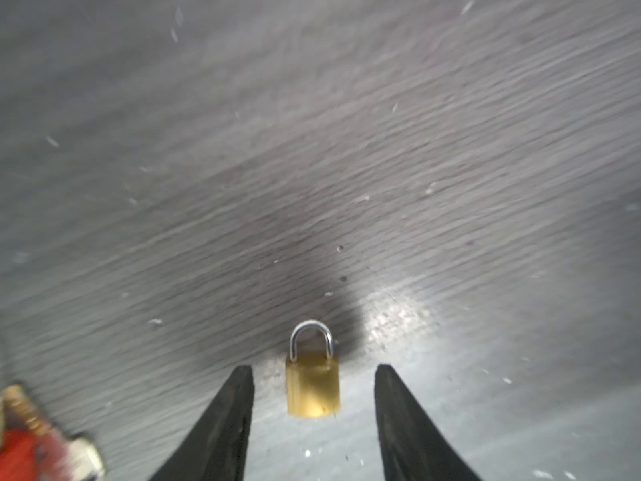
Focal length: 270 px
Which side of the red padlock near (1,461) do I nudge, right or left, so it ends up closer to the middle of the image? Answer: Left.
In the camera view, does sliding the key near (70,461) toward the small brass padlock near (310,368) mean moving it left or right? Answer: Right.
After the key near (70,461) and the small brass padlock near (310,368) trade places, the key near (70,461) ends up on which side of where it started in the image, right or left? Answer: Right.
If the image gets a direction arrow showing which way the gripper must move to reach the red padlock near (1,461), does it point left or right? Answer: Left.
Sweeping your gaze down the frame from its upper edge, which would you notice first, the small brass padlock near (310,368) or the key near (70,461)? Answer: The small brass padlock.
